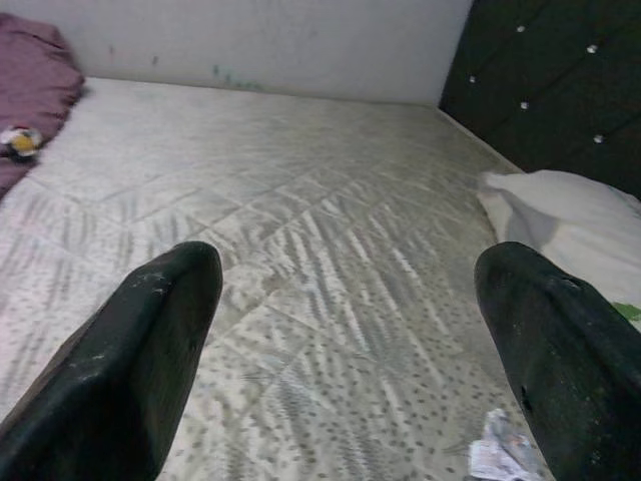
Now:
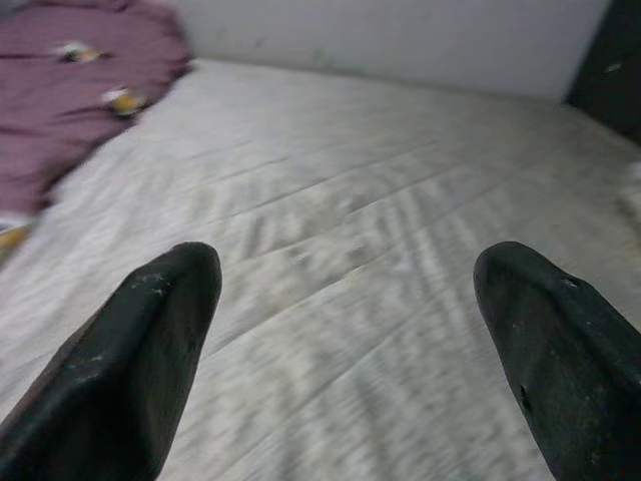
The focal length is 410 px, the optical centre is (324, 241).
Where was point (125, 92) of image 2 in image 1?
[20, 132]
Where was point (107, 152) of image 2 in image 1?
[15, 201]
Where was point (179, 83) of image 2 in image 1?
[75, 112]
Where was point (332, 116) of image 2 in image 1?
[235, 139]
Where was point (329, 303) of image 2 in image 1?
[251, 328]
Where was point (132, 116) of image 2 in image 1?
[32, 157]
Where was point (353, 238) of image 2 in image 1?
[266, 265]
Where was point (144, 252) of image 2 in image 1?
[79, 304]
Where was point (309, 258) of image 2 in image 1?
[232, 288]
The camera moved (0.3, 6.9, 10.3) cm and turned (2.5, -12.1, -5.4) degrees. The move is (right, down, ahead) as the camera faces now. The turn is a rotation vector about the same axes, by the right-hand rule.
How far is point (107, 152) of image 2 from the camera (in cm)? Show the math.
In image 1: (15, 201)
Lens distortion: small
With the camera's turn undone = (15, 201) rotated by (-2.5, 12.1, 5.4) degrees = (138, 201)
Parallax in y = 201 - 152 = 49 px
Pixels from centre = 201 - 241 = -40 px
Depth = (focal length * move down - pixels from centre * move ahead) / parallax = (410 * 6.9 - (-40) * 10.3) / 49 = (2829 - (-412)) / 49 = 3241 / 49 = 66.1 cm
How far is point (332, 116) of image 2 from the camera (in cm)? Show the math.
In image 1: (235, 139)
Lens distortion: small
With the camera's turn undone = (235, 139) rotated by (-2.5, 12.1, 5.4) degrees = (332, 156)
Parallax in y = 156 - 116 = 40 px
Pixels from centre = 156 - 241 = -85 px
Depth = (focal length * move down - pixels from centre * move ahead) / parallax = (410 * 6.9 - (-85) * 10.3) / 40 = (2829 - (-875.5)) / 40 = 3704.5 / 40 = 92.6 cm
